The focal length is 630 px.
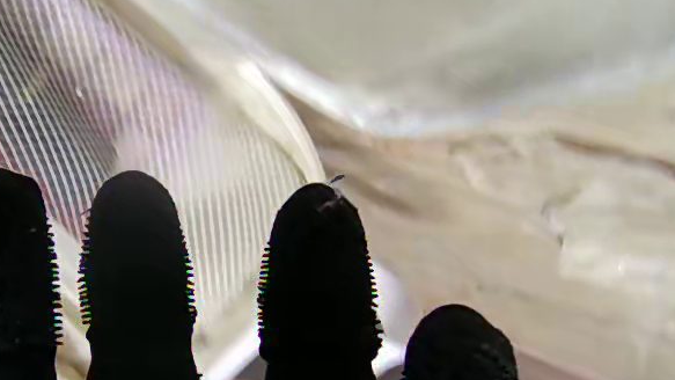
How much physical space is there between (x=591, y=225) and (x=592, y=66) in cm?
10.2

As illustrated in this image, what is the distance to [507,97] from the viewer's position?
20.7 cm

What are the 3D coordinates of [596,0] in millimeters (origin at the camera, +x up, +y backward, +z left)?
(40, -166, -54)

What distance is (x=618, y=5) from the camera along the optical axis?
166mm

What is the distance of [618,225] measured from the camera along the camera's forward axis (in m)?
0.263

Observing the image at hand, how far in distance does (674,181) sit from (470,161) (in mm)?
69

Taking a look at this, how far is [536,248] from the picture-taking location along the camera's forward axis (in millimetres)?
327

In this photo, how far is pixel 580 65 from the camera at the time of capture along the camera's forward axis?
7.43 inches

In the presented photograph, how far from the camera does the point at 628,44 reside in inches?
6.94

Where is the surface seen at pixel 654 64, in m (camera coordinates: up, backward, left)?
(0.028, -0.179, -0.071)

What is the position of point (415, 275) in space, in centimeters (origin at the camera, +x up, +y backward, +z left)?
(-6.3, -48.8, -5.3)

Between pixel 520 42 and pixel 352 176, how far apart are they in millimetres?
164

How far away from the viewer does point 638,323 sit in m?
0.366

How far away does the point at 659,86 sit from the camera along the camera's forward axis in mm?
185

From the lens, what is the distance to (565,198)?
26.3cm
